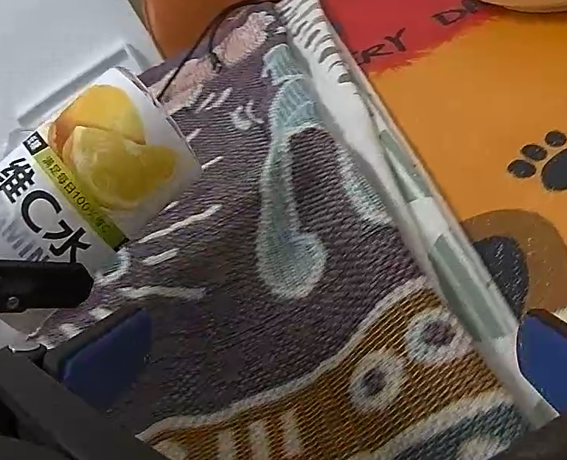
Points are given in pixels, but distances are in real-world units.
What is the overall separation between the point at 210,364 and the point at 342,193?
0.290ft

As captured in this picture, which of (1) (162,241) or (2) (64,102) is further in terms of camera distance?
(2) (64,102)

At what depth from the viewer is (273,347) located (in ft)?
0.734

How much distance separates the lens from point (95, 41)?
1.665 metres

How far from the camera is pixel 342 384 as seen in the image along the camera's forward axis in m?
0.188

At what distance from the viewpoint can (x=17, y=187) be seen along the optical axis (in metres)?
0.200

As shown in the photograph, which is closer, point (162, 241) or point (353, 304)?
point (353, 304)

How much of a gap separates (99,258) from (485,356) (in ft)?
0.467

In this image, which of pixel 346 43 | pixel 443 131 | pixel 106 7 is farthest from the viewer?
pixel 106 7

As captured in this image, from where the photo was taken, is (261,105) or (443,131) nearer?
(443,131)

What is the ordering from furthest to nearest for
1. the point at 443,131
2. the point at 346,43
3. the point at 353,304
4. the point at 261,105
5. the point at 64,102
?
the point at 64,102
the point at 346,43
the point at 261,105
the point at 443,131
the point at 353,304

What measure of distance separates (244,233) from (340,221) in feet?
0.237

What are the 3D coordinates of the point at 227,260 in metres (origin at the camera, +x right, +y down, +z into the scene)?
(-0.027, 0.015, 0.279)

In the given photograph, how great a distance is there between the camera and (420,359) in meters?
0.169

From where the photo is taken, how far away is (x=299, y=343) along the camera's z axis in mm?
217

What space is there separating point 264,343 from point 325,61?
21.0 cm

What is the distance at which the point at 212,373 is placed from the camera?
227 millimetres

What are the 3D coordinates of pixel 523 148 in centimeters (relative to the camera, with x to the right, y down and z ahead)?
(10.9, -3.6, 24.5)

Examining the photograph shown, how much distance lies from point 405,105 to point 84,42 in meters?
1.591

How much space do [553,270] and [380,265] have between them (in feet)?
0.208

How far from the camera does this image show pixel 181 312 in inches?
10.43

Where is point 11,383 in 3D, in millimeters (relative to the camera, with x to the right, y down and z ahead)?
(-42, 24, 80)

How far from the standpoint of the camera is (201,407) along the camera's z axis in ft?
0.700
